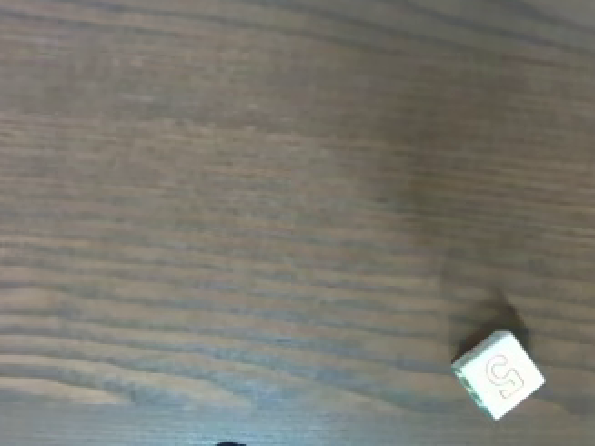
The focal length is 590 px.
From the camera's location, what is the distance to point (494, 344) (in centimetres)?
26.4

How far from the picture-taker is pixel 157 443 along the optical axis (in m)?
0.299

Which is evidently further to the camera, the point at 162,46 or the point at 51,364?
the point at 162,46

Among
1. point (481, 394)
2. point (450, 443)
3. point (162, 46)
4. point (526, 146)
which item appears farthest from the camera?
point (162, 46)

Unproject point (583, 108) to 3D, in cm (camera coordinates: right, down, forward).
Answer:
(15.9, -6.5, 31.2)

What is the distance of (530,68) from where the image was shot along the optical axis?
0.319 metres

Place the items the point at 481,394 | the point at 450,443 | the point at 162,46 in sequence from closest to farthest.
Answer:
the point at 481,394 < the point at 450,443 < the point at 162,46

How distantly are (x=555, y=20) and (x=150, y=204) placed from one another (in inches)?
9.60

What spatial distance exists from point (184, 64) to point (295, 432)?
200 millimetres

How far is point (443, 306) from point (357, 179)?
0.081 meters

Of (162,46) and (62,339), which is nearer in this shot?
(62,339)

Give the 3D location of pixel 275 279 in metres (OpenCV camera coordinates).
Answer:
(-0.010, 0.029, 0.309)

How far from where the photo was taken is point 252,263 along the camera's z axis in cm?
31.2

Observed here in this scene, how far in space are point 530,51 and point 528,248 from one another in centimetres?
11.2

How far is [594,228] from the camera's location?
0.982 ft

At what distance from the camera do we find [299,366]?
11.80 inches

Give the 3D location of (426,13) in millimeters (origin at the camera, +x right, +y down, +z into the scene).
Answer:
(72, -116, 329)

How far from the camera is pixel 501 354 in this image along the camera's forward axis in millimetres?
262

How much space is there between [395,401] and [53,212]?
197mm

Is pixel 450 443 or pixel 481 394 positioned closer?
pixel 481 394

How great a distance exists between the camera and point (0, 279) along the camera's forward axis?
1.052ft

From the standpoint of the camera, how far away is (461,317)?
0.974 feet

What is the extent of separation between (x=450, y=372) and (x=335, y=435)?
0.066 m
